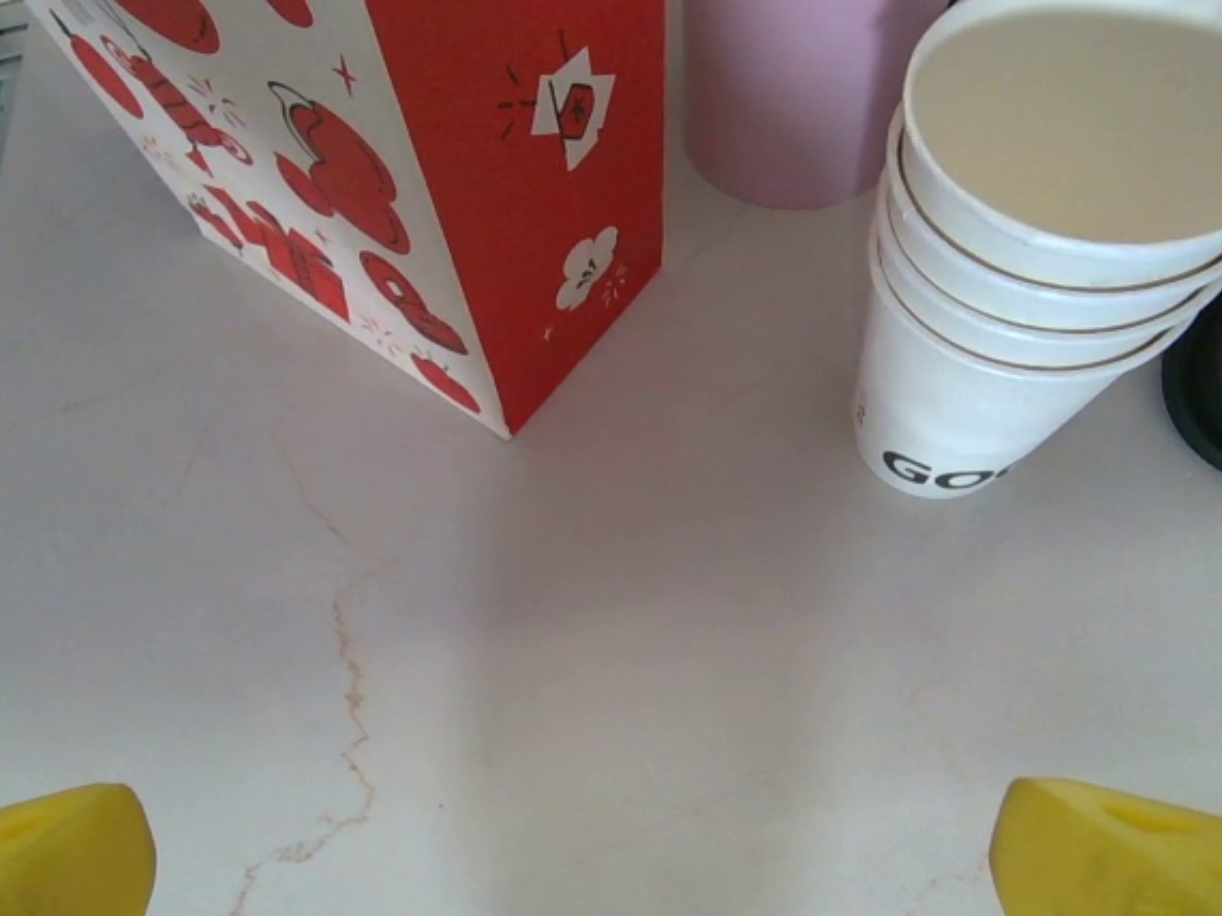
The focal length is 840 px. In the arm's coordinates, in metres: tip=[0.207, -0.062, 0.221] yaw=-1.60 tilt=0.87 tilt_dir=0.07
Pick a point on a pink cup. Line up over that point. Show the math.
Pink cup: pixel (795, 80)
Spot straight below the gripper: (643, 866)
Error right in the picture ~ 0.075 m
Error up in the picture ~ 0.278 m
Picture right, in the arm's axes = (cos(yaw), sin(yaw)) = (cos(-1.60), sin(-1.60)) = (-0.029, -1.000)
Picture up, in the arm's axes = (-sin(yaw), cos(yaw)) = (1.000, -0.029)
Move = error right * picture right + error up * picture up = 0.075 * (-0.029, -1.000) + 0.278 * (1.000, -0.029) = (0.276, -0.083) m
New position = tip + move = (0.207, -0.062) + (0.276, -0.083) = (0.483, -0.145) m
Length of the move = sqrt(0.276**2 + (-0.083)**2) = 0.288 m
Lined up before moving (within 0.02 m)? 0.288 >= 0.02, so no
